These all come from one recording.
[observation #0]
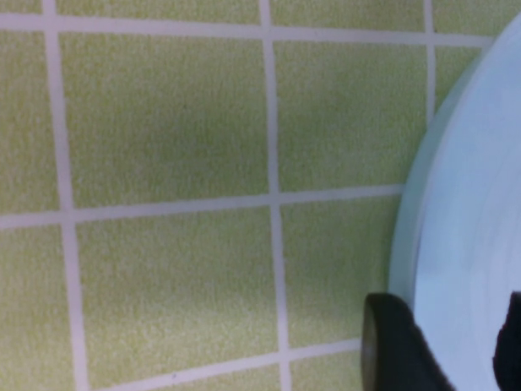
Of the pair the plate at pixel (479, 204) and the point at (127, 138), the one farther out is the plate at pixel (479, 204).
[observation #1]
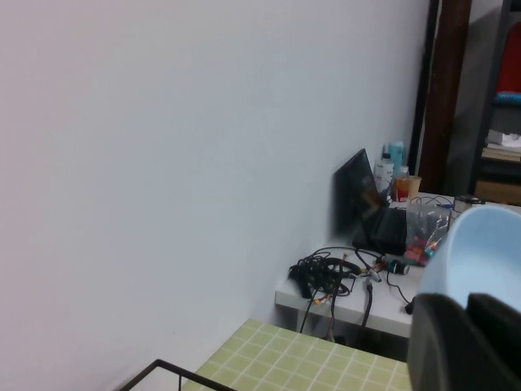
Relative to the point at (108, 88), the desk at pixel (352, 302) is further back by 46.6cm.
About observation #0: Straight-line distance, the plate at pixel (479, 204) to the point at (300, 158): 6.6cm.
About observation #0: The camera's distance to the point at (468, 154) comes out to 17.6cm.
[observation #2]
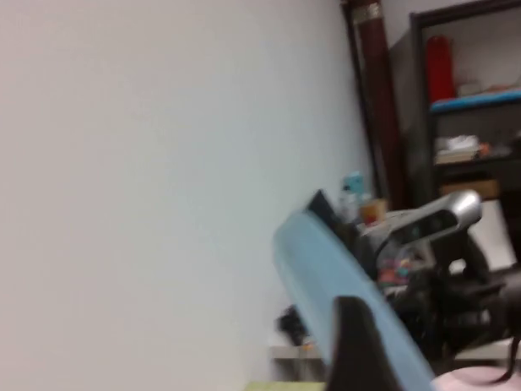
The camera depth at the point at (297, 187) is 116.0cm.
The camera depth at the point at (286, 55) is 120.4cm.
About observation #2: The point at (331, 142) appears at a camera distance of 143.3cm.
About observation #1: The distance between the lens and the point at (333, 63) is 103.5cm.
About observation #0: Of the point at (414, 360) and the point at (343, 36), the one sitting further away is the point at (343, 36).
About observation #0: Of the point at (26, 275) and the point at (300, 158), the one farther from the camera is the point at (300, 158).
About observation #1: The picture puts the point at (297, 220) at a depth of 99.6cm.
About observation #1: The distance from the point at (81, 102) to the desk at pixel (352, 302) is 66.3cm.
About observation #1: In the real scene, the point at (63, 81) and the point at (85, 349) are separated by 27.3cm, point to point.
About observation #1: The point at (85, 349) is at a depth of 53.2cm.
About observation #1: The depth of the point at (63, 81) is 44.8cm.
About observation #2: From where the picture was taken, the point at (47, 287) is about 51.6cm away.
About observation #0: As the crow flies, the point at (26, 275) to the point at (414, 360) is 10.6cm.
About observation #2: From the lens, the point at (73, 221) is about 55.4cm away.
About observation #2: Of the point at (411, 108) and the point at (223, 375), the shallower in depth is the point at (223, 375).
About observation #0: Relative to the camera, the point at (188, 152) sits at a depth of 15.5cm.
